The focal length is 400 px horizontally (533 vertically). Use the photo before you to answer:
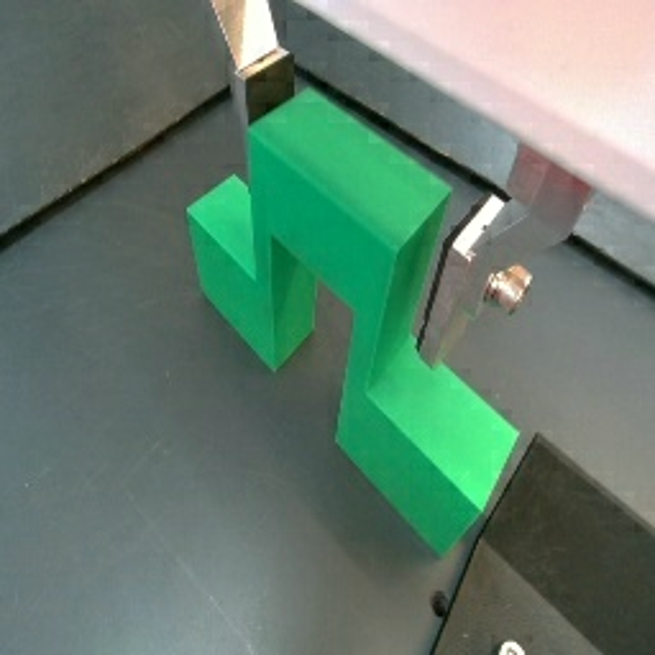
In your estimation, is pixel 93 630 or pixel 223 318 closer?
pixel 93 630

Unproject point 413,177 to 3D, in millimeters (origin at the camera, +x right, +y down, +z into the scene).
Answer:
(29, -36, 124)

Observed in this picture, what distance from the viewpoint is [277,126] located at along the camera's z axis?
0.436 feet

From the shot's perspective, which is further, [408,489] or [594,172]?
[408,489]

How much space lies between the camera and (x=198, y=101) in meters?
0.306

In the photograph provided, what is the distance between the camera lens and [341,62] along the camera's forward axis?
32.7cm

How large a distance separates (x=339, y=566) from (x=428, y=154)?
23.4cm

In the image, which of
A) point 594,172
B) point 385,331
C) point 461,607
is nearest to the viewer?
point 594,172

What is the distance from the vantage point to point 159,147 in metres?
0.287

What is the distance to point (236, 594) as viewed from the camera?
15.7 cm

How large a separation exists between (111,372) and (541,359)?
228mm

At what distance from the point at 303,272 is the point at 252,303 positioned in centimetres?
2.6

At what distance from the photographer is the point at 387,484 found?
172 mm

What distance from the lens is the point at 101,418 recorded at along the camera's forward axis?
0.615 feet

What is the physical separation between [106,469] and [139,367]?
0.041 meters

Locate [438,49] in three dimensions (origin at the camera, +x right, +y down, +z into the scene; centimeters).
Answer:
(2.1, -3.7, 7.0)

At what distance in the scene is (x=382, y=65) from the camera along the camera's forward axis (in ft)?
1.015

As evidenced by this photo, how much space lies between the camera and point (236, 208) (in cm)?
19.4

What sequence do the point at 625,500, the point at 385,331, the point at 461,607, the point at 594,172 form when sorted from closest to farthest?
the point at 594,172, the point at 385,331, the point at 461,607, the point at 625,500

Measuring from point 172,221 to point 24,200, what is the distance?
0.276 ft

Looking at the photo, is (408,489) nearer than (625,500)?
Yes

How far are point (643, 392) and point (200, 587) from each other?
235mm

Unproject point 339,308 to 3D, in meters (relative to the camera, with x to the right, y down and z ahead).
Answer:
(0.011, -0.009, 0.228)
